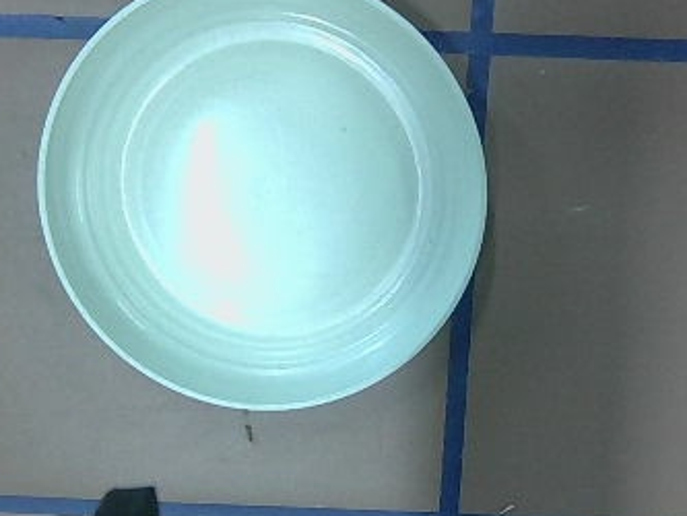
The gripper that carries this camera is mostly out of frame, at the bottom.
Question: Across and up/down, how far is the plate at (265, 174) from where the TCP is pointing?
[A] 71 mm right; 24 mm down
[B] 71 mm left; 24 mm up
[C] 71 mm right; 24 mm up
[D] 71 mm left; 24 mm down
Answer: [B] 71 mm left; 24 mm up

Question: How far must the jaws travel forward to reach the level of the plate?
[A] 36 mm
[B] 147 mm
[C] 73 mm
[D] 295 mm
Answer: [D] 295 mm

